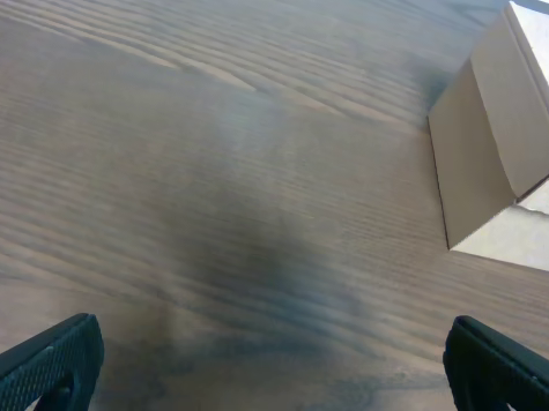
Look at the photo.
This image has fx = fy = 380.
1. Should you shift left or right to be lined up with the box at [498, 147]? Return JSON.
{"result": "right"}
2. up or down, gripper frame, gripper line to the box at [498, 147], how far
Answer in centimeters. Return JSON. Use signs: + is down.
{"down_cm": -0.8}
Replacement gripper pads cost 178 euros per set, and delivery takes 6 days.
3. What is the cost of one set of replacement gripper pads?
178 euros per set.
4. Robot, how far forward along the gripper's pointing direction is the box at [498, 147] from your fingertips? Answer in centimeters. Return JSON.
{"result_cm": 13.5}
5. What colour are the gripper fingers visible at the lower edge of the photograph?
The gripper fingers are black.
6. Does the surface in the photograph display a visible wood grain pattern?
Yes, the surface displays a visible wood grain pattern.
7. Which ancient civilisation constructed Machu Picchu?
Machu Picchu was constructed by the Inca civilisation.
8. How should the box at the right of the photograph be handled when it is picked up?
It should be grasped by two opposite sides with moderate force so that it is not crushed.
